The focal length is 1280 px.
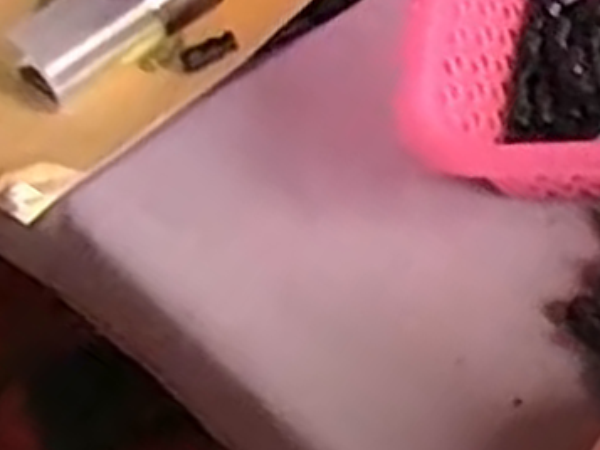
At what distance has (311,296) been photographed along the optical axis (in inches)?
21.07

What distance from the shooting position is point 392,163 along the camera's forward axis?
0.57m

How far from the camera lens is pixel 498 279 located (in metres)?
0.53

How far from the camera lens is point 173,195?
0.58 m

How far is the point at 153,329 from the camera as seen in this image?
1.751 ft

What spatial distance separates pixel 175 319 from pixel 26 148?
0.422 feet

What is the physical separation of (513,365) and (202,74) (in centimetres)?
23.0

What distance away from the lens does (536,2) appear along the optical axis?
0.59 meters

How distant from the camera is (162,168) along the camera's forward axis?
0.59 m

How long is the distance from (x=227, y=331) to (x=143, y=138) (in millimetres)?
130

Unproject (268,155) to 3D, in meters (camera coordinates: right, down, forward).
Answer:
(-0.013, -0.031, 0.587)

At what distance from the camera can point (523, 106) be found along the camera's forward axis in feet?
1.83

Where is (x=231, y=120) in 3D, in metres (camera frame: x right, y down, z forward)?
(-0.031, -0.048, 0.607)

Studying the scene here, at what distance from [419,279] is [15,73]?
0.742 ft

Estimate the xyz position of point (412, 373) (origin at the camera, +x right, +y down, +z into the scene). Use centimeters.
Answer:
(4.4, 5.9, 50.3)

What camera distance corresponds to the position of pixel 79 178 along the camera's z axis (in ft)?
1.97
